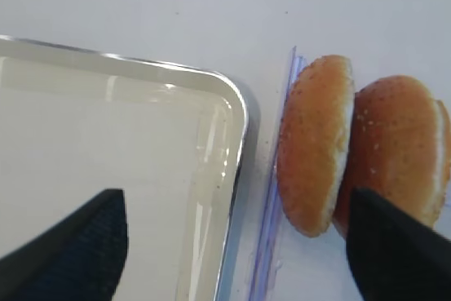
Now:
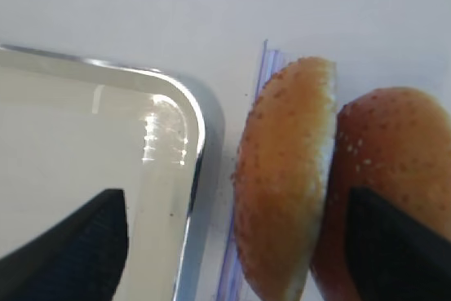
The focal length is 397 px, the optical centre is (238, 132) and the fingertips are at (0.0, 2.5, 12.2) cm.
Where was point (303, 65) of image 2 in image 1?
[328, 59]
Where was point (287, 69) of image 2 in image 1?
[316, 62]
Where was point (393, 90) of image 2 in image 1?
[391, 76]
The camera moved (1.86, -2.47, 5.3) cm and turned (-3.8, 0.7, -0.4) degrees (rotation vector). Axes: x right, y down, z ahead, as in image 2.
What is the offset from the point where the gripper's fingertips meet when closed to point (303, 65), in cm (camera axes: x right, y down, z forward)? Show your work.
In image 1: (328, 59)
Lens distortion: small
With the camera's turn undone = (328, 59) rotated by (3.8, -0.7, 0.4) degrees = (325, 32)
Disparity in y = 32 − 65 = -33 px
Pixels from centre = 32 − 132 = -100 px
Depth = (focal length × move down − pixels from centre × move ahead) / disparity = (397 × (-2.47) − (-100) × 5.3) / (-33) = (-980.59 − (-530)) / (-33) = -450.59 / (-33) = 13.7 cm
Right of the camera = (x − centre x) × depth / focal length = (303 − 238) × 13.7 / 397 = 2.2 cm
Down from the camera = (y − centre y) × depth / focal length = (65 − 132) × 13.7 / 397 = -2.3 cm
From the fingertips = (right, down, depth) − fingertips = (2.2, -2.3, 13.7) − (0.0, 2.5, 12.2) = (2.2, -4.8, 1.5) cm
Between the fingers? no
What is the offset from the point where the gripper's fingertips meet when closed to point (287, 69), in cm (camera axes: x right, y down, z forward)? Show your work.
In image 1: (316, 62)
Lens distortion: small
With the camera's turn undone = (316, 62) rotated by (3.8, -0.7, 0.4) degrees = (313, 35)
Disparity in y = 35 − 69 = -34 px
Pixels from centre = 35 − 132 = -97 px
Depth = (focal length × move down − pixels from centre × move ahead) / disparity = (397 × (-2.47) − (-97) × 5.3) / (-34) = (-980.59 − (-514.1)) / (-34) = -466.49 / (-34) = 13.7 cm
Right of the camera = (x − centre x) × depth / focal length = (287 − 238) × 13.7 / 397 = 1.7 cm
Down from the camera = (y − centre y) × depth / focal length = (69 − 132) × 13.7 / 397 = -2.2 cm
From the fingertips = (right, down, depth) − fingertips = (1.7, -2.2, 13.7) − (0.0, 2.5, 12.2) = (1.7, -4.7, 1.5) cm
Between the fingers? no
